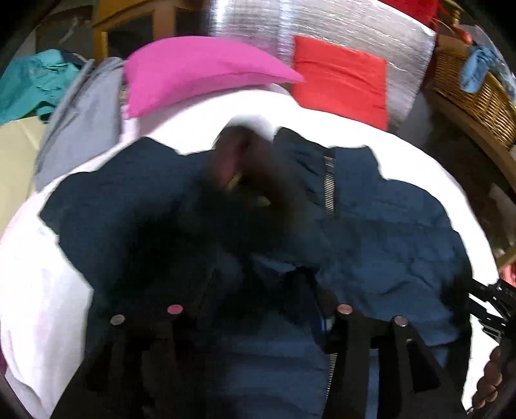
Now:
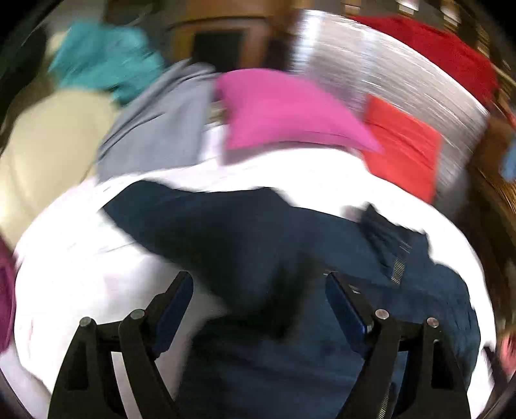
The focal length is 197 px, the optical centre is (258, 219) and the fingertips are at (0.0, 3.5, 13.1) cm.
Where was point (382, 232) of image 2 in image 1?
[294, 151]
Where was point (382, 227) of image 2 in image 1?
[292, 145]
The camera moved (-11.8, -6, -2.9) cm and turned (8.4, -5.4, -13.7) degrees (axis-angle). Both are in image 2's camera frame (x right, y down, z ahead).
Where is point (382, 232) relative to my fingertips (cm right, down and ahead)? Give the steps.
Match in image 1: (294, 151)
Lens distortion: too large to triangulate
Estimated depth ≈ 29.0 cm
Right of the camera ≈ 21.2 cm
Down from the camera ≈ 2.2 cm
From the fingertips = (right, down, depth) − fingertips = (21.2, 2.2, 29.0) − (0.0, 3.5, 13.1) = (21.2, -1.3, 15.9) cm
Between the fingers? no
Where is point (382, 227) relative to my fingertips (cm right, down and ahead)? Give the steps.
Match in image 1: (292, 145)
Lens distortion: too large to triangulate
Estimated depth ≈ 29.2 cm
Right of the camera ≈ 21.3 cm
Down from the camera ≈ 1.3 cm
From the fingertips = (right, down, depth) − fingertips = (21.3, 1.3, 29.2) − (0.0, 3.5, 13.1) = (21.3, -2.2, 16.1) cm
Between the fingers? no
